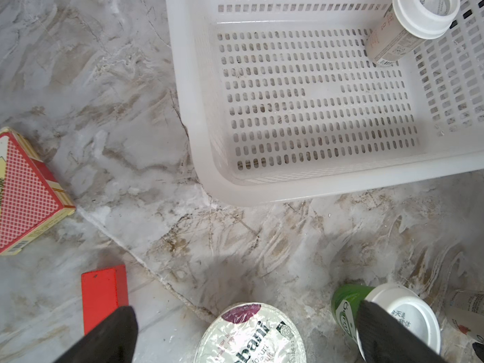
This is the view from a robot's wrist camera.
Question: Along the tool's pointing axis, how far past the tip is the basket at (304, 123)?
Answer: Close to 22.0 centimeters.

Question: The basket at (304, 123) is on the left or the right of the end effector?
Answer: Should be right.

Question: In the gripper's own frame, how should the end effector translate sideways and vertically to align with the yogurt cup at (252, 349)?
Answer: The gripper should go 0.3 centimeters right and 11.0 centimeters down.

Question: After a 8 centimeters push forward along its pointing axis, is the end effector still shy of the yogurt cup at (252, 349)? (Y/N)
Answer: N

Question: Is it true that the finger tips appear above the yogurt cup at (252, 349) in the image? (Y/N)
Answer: Y.

